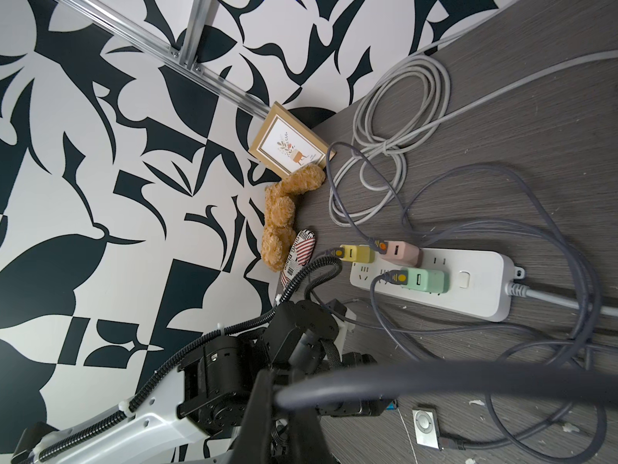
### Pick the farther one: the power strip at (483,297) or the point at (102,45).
point at (102,45)

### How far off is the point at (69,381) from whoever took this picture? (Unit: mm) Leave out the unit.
509

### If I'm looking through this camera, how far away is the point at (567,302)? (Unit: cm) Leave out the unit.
28.0

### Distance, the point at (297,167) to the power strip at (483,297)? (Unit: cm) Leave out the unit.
51.6

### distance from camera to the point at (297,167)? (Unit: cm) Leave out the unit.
71.7

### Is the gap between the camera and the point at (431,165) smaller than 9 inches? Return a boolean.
False

